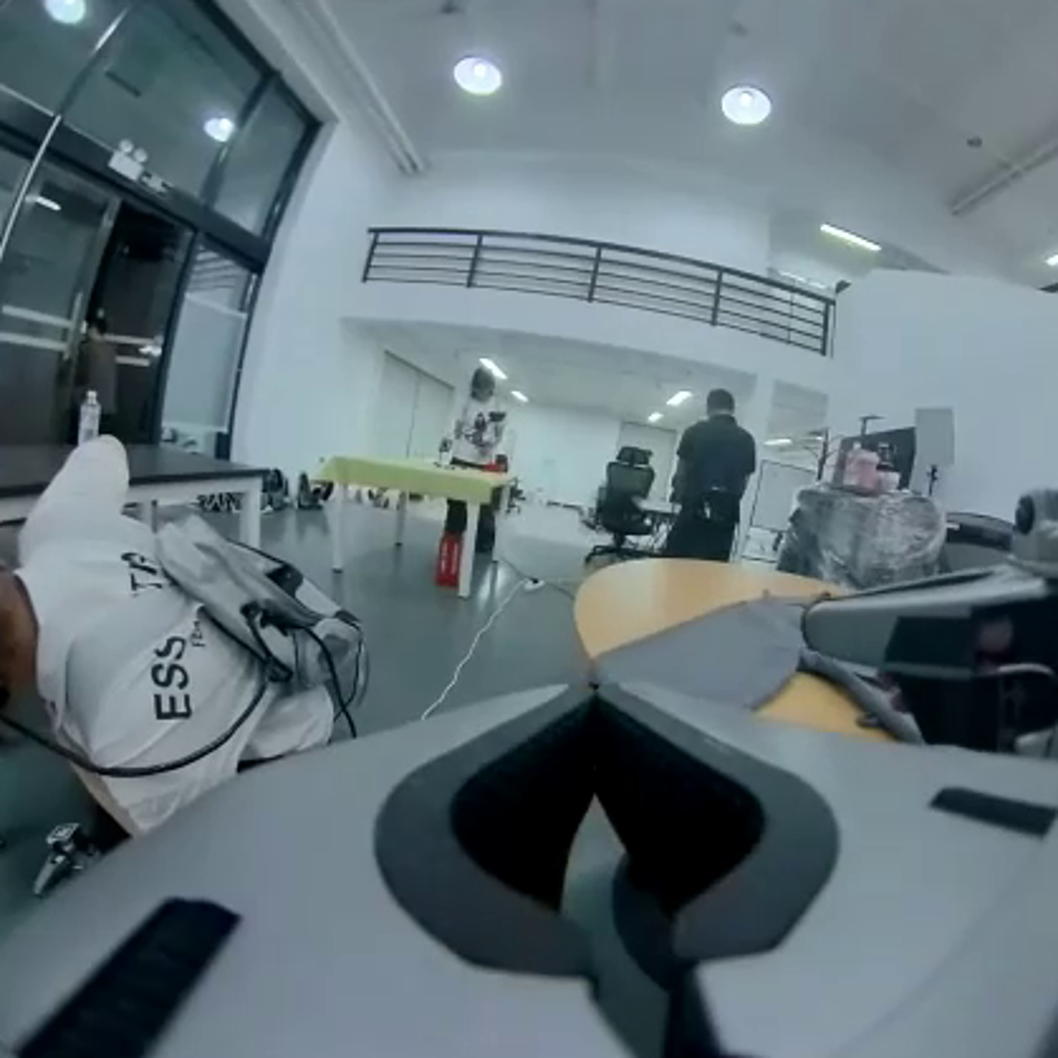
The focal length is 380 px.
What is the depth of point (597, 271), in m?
4.196
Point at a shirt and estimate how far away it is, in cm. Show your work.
Location: (715, 448)
Opposite edges: (680, 458), (753, 458)
Apparent size = 753 - 680 = 73 px
Real size ~ 40.6 cm
Distance from the camera = focal length * real size / apparent size = 380 * 40.6 / 73 = 211.3 cm
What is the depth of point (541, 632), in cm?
202.1
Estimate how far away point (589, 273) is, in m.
4.232
